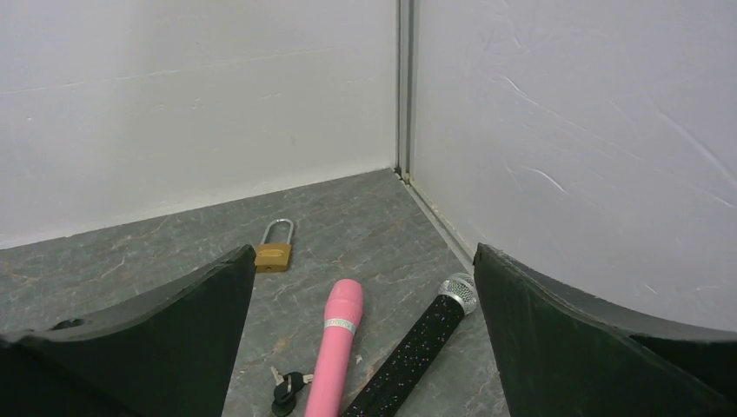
Question: the pink tube located at (344, 307) less than 0.2 m from the end effector fingertips
Reply YES or NO.
Answer: NO.

Question: Are my fingertips within 0.1 m of the black glittery tube located at (382, 395)? Reply YES or NO.
Answer: NO.

Question: Give the along-axis distance from the fingertip plane to the padlock located at (272, 252). Tell me briefly.
Answer: About 0.22 m along the axis.

Question: Left or right: where is the padlock located at (272, 252) relative to the jaws? Tell me briefly.
Answer: Left, no doubt.

